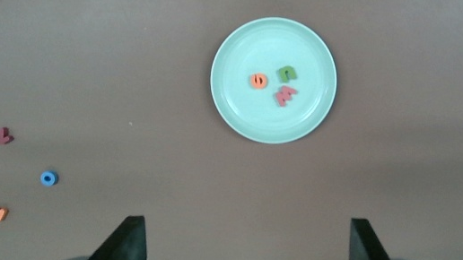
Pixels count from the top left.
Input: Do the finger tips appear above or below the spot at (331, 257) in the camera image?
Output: above
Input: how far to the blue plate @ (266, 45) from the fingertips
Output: 423mm
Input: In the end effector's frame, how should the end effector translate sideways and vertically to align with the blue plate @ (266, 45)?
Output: right: 3mm; up: 101mm
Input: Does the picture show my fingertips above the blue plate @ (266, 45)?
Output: no
